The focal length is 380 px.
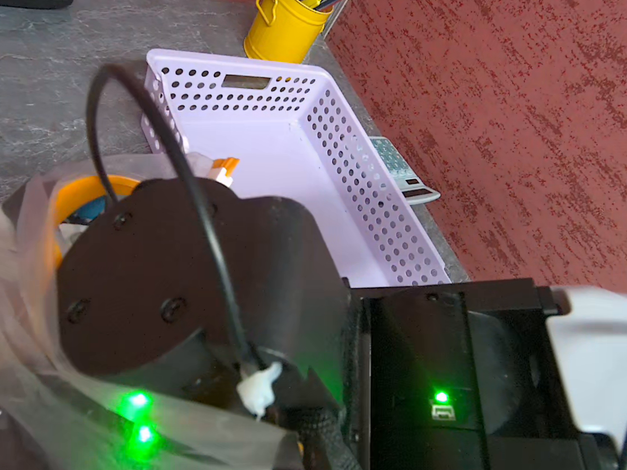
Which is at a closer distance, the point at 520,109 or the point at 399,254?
the point at 399,254

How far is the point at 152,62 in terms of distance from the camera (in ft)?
1.16

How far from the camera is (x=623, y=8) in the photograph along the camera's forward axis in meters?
0.50

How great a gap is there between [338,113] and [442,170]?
274 millimetres

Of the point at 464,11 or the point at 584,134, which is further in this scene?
the point at 464,11

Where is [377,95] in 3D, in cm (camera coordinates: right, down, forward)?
(12.6, -26.2, 76.7)

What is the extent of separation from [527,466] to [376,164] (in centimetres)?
40.8

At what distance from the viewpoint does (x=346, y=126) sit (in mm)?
513

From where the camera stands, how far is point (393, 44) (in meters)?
0.72

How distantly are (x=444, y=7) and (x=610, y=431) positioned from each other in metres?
0.69

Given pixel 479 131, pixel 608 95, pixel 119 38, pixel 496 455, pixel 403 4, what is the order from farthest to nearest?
pixel 403 4 > pixel 479 131 > pixel 608 95 > pixel 119 38 > pixel 496 455

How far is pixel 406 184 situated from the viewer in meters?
0.61

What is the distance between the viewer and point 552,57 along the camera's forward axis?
55.6 centimetres

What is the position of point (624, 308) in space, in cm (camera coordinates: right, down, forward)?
(10.9, 2.4, 13.7)

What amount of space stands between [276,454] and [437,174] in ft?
2.24

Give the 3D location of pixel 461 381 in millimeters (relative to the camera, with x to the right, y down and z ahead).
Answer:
(48, 44, 124)

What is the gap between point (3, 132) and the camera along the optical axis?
1.076 feet

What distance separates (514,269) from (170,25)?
25.09 inches

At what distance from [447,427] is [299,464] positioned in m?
0.06

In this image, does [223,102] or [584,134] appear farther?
[584,134]

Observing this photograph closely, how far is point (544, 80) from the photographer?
0.57 metres

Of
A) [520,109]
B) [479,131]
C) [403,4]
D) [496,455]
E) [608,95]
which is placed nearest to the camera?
[496,455]

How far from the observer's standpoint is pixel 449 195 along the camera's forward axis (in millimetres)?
702
